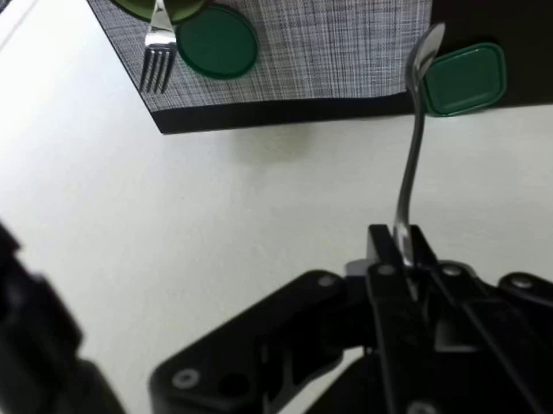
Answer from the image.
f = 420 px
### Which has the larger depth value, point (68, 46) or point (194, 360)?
Point (68, 46) is more distant.

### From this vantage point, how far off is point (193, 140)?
The camera is 57.0 cm from point (193, 140).

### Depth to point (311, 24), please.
Its depth is about 43.3 cm.

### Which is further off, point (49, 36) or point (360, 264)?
Point (49, 36), I'd say.

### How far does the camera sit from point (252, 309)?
It's 10.9 cm away.

